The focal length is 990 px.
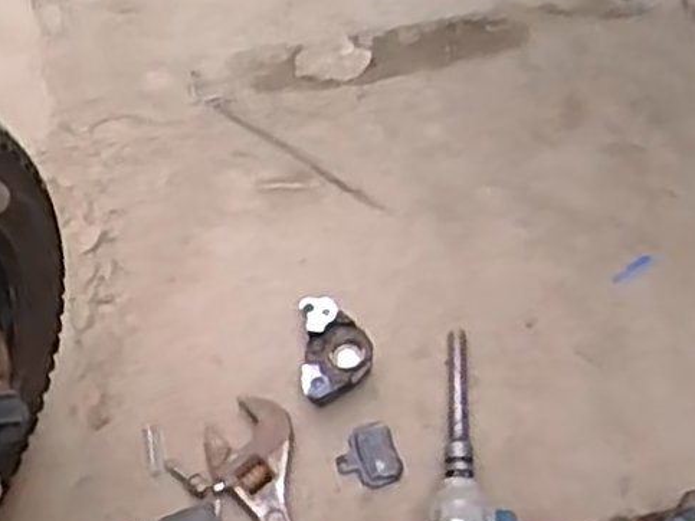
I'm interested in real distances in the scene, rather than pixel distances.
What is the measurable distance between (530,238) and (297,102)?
257mm

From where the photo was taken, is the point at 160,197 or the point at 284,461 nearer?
the point at 284,461

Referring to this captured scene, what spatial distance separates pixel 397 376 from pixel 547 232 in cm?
18.8

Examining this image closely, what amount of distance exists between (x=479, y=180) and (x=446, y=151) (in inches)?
1.60

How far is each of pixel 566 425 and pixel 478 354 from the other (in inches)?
3.63

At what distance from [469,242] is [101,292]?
32.3cm

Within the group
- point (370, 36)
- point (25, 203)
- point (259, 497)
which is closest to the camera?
point (25, 203)

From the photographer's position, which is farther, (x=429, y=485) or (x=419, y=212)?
(x=419, y=212)

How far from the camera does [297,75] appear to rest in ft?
3.157

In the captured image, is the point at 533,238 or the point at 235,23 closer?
the point at 533,238

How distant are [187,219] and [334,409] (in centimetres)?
22.2

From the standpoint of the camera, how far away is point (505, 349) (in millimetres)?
834

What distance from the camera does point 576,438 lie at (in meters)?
0.790

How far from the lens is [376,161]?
908 millimetres

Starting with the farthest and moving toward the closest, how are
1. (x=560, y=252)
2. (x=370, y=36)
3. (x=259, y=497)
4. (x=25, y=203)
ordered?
(x=370, y=36)
(x=560, y=252)
(x=259, y=497)
(x=25, y=203)

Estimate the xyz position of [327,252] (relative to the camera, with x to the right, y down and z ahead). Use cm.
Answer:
(-1.8, -0.7, 86.0)

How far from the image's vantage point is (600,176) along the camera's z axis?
908mm

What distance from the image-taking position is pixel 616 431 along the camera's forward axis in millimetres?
792

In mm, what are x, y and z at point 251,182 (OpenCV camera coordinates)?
(-87, -71, 897)

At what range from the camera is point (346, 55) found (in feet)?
3.187

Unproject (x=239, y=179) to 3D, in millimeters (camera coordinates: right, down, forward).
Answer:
(-98, -73, 900)

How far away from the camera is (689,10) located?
0.983 meters

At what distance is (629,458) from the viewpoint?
78.5cm
